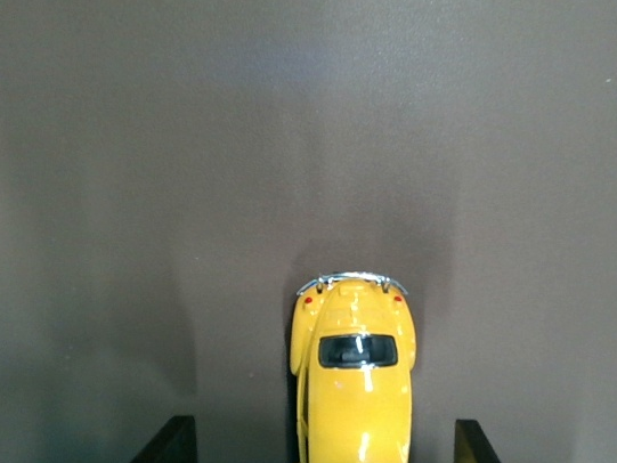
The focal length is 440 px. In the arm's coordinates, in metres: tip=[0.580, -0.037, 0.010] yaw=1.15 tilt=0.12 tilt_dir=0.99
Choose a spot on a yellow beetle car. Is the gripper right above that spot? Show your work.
Yellow beetle car: pixel (354, 340)
Spot straight below the gripper: (329, 429)
Error right in the picture ≈ 0.008 m
Error up in the picture ≈ 0.039 m
Picture right, in the arm's axes = (cos(yaw), sin(yaw)) = (cos(1.15), sin(1.15)) = (0.408, 0.913)
Picture up, in the arm's axes = (-sin(yaw), cos(yaw)) = (-0.913, 0.408)
Move = error right · picture right + error up · picture up = 0.008 · (0.408, 0.913) + 0.039 · (-0.913, 0.408) = (-0.032, 0.023) m
New position = tip + move = (0.580, -0.037) + (-0.032, 0.023) = (0.548, -0.014) m
Length of the move = √((-0.032)² + 0.023²) = 0.039 m
Lined up (within 0.02 m)? 0.039 ≥ 0.02, so no
